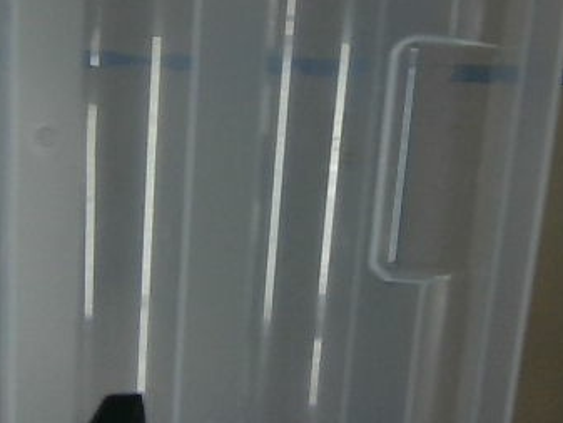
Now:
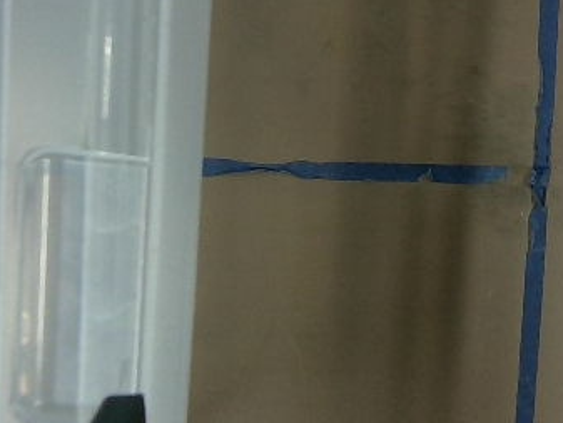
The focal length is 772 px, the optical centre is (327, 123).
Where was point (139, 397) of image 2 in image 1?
on the gripper
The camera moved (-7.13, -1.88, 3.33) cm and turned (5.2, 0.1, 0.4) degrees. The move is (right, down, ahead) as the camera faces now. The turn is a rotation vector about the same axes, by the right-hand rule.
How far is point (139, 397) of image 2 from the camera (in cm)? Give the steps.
Same point in image 1: it moves with the camera, so can't triangulate
Depth ~ 14.4 cm
